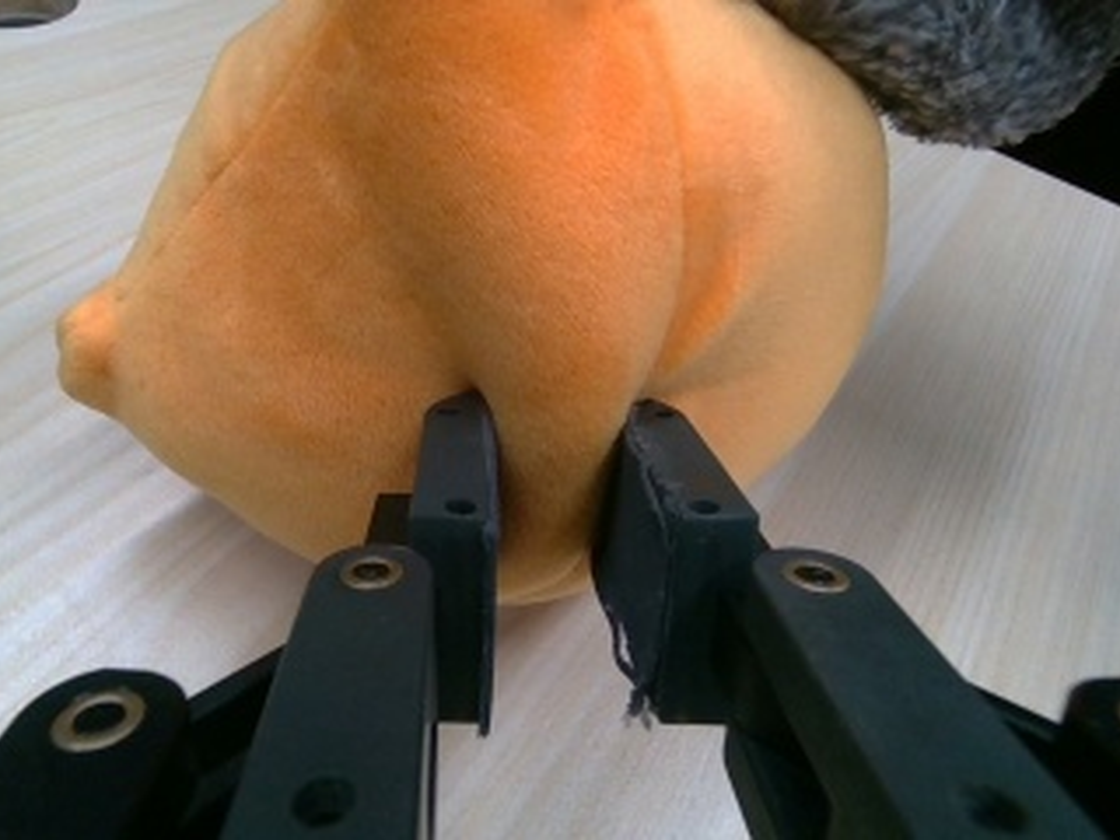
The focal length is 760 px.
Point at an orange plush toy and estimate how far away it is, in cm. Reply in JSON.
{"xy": [526, 201], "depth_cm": 8.1}
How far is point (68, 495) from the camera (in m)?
0.158
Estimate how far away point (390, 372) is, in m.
0.095
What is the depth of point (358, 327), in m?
0.093
